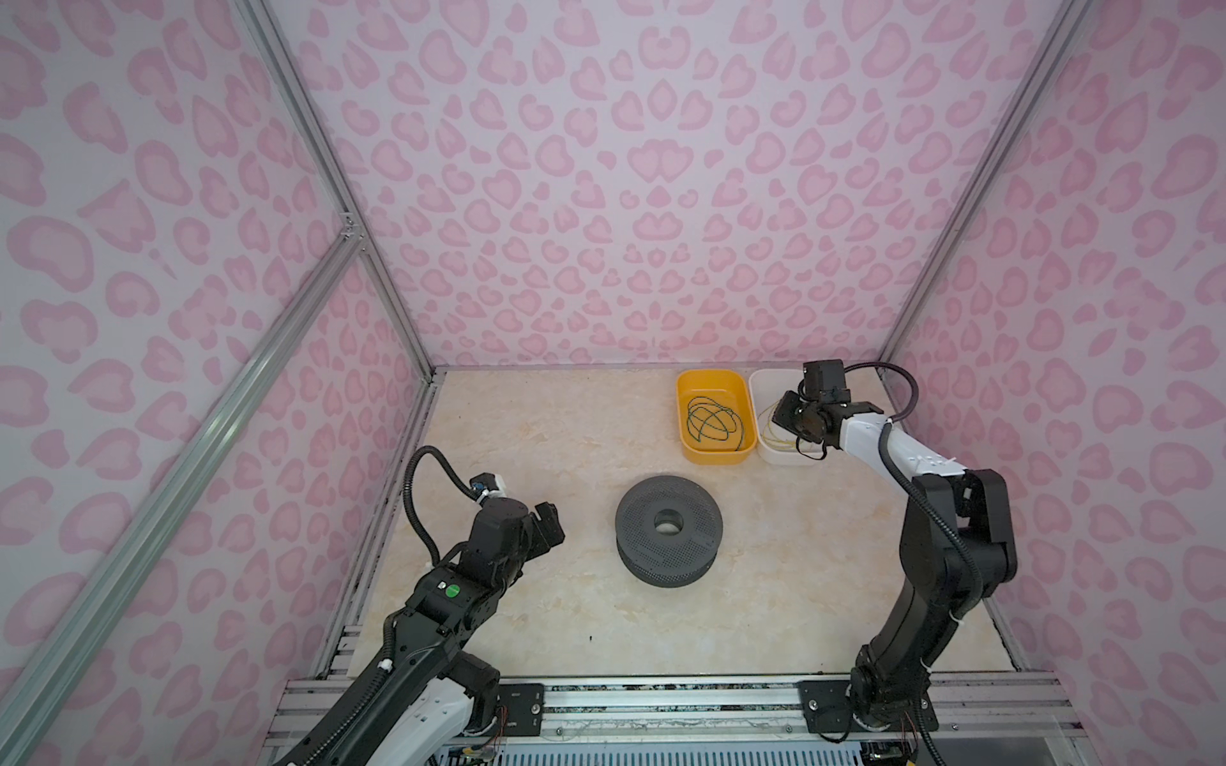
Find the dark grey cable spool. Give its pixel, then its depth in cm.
(654, 558), 84.4 cm
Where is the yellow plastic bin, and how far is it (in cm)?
(717, 410), 111.9 cm
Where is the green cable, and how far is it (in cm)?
(706, 417), 111.1 cm
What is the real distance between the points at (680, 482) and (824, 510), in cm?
30.4
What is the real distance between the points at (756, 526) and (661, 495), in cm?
20.4
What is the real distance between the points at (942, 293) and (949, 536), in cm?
77.9
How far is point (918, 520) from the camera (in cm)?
52.0
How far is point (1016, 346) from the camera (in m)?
0.857
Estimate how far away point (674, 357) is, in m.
1.252
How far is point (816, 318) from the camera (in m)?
1.165
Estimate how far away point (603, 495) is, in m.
0.999
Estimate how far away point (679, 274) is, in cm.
106.9
